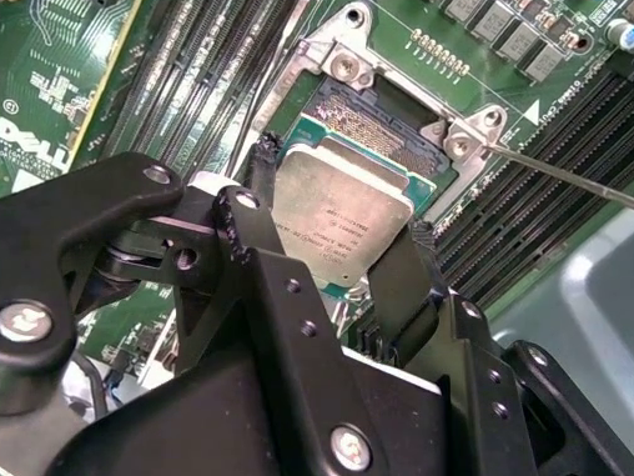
Of the two, the cpu @ (x=340, y=218) and the thin locking lever @ (x=588, y=183), the one nearest the camera is the thin locking lever.
The surface at (x=542, y=28) is at a depth of 14.8 centimeters.
Along the optical axis, the surface at (x=491, y=53) lies beyond the surface at (x=230, y=364) by 8.1 centimeters.
In this photo, of the surface at (x=248, y=225) and the surface at (x=51, y=334), the more distant one is the surface at (x=248, y=225).
A string stretched from the surface at (x=588, y=211) to the thin locking lever @ (x=588, y=183) would measure 6.6 centimeters.
Looking through the camera, the surface at (x=325, y=287) is about 16.6 centimeters away.
The range from the camera to the surface at (x=588, y=211) is 18.1 centimeters.
